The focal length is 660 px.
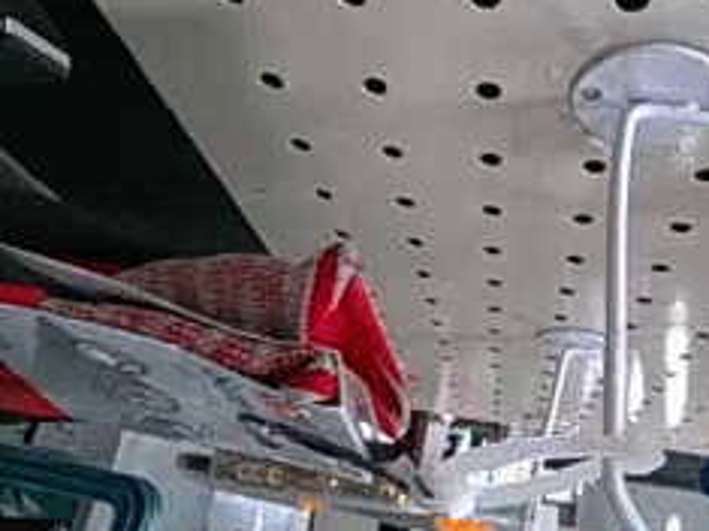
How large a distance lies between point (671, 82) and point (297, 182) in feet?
0.405

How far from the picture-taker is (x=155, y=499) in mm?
228

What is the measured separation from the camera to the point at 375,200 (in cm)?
22.7

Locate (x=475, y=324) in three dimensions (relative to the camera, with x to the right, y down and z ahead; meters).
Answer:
(0.059, 0.029, 0.314)

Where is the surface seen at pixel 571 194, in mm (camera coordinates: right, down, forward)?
(66, -21, 196)

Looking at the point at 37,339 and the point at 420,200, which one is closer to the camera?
the point at 37,339

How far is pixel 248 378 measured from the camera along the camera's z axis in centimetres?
10.9

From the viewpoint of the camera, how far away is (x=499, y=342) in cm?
33.0

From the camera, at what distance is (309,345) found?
111 millimetres

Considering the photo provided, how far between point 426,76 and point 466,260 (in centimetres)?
10.4

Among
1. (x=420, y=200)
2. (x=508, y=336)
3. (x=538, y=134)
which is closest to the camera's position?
(x=538, y=134)

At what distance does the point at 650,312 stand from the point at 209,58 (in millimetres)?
193

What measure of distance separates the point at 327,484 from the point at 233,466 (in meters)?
0.045

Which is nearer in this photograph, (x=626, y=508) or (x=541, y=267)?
(x=626, y=508)

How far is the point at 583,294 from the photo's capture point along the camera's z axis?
25.7 cm

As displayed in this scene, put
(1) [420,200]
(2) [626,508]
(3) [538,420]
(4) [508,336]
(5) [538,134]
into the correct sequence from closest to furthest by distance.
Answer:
(2) [626,508]
(5) [538,134]
(1) [420,200]
(4) [508,336]
(3) [538,420]

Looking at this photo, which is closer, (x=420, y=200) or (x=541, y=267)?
(x=420, y=200)

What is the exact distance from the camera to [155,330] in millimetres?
114

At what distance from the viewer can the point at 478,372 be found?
1.268ft

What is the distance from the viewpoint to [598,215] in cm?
20.3

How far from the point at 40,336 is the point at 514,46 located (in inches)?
4.64

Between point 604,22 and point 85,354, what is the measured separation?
0.126 metres

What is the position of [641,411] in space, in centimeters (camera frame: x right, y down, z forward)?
(17.7, 9.0, 39.1)
